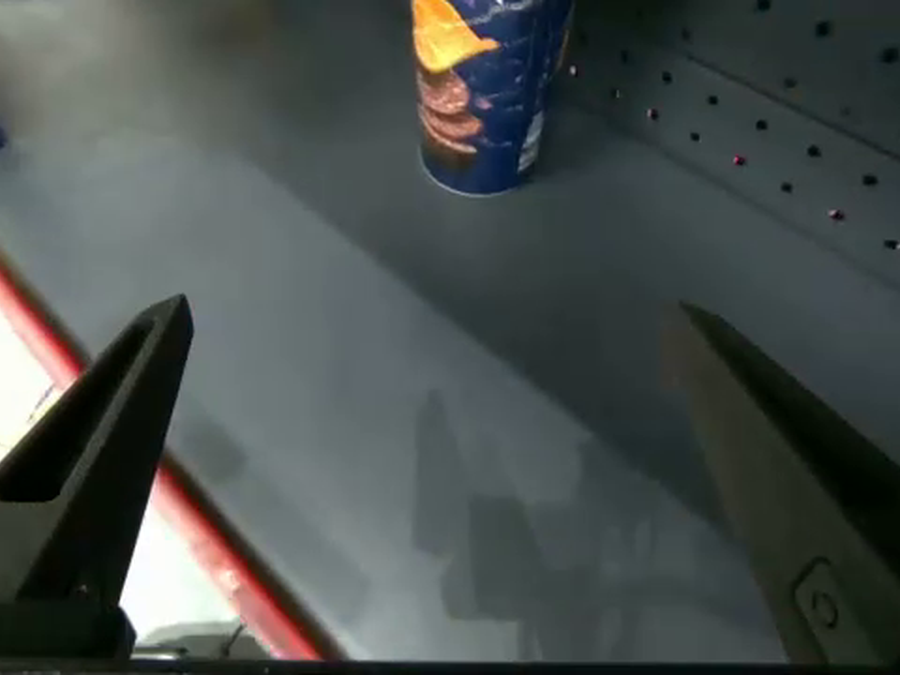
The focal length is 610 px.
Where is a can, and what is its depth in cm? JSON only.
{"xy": [488, 40], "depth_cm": 24.7}
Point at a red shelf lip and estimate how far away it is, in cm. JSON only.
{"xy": [184, 514], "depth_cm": 28.0}
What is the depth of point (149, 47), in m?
0.420
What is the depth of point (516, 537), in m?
0.264
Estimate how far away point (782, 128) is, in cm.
29.1
